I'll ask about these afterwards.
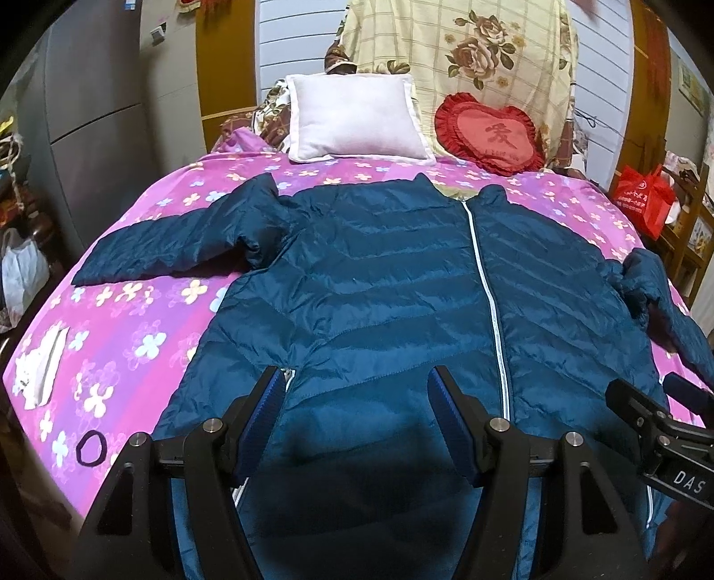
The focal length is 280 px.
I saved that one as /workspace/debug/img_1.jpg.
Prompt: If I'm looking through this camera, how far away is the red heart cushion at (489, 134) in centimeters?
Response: 77.6

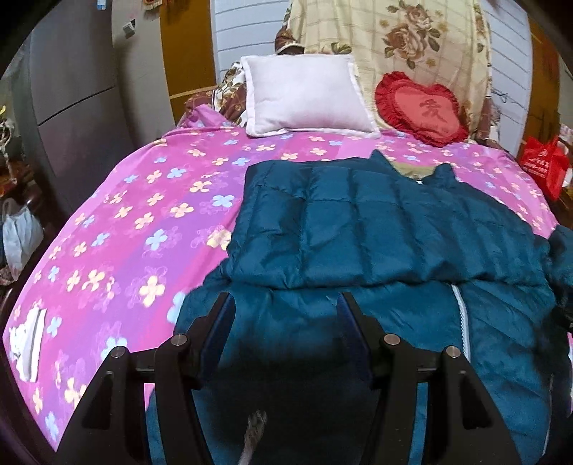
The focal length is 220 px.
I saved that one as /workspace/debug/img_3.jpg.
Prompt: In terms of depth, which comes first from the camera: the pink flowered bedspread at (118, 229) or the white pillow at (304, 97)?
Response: pink flowered bedspread

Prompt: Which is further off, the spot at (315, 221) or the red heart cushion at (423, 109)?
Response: red heart cushion at (423, 109)

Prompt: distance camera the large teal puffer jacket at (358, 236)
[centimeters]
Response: 21.6

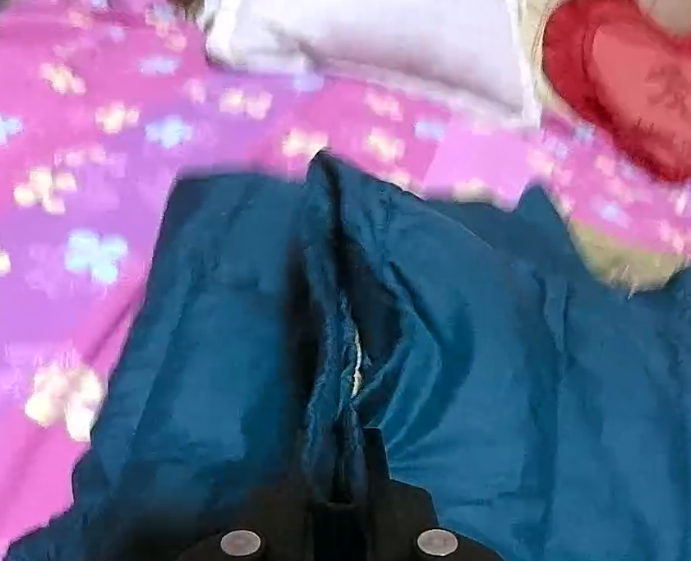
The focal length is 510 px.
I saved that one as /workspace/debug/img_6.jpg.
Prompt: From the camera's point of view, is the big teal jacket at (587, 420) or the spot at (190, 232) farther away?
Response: spot at (190, 232)

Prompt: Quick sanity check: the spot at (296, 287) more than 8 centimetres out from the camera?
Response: yes

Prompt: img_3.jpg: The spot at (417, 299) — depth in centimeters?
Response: 17.8

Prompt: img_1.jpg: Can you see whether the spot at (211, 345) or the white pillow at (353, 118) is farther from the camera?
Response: white pillow at (353, 118)

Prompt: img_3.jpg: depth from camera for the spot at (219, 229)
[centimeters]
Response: 28.5

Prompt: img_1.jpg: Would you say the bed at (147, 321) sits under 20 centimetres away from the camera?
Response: no

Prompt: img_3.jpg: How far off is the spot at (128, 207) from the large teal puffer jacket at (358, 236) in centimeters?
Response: 41.3

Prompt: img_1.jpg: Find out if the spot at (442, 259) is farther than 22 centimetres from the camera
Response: yes

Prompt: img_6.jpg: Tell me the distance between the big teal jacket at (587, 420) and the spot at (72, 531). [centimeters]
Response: 17.7

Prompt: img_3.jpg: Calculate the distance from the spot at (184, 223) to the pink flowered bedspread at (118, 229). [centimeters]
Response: 14.3

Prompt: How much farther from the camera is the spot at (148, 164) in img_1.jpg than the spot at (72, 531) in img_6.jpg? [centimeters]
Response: 83.9

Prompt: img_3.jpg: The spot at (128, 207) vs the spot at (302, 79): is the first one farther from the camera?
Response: no

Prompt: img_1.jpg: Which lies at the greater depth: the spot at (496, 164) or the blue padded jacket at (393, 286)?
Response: spot at (496, 164)

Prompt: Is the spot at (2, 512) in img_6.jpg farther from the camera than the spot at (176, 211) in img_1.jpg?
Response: no

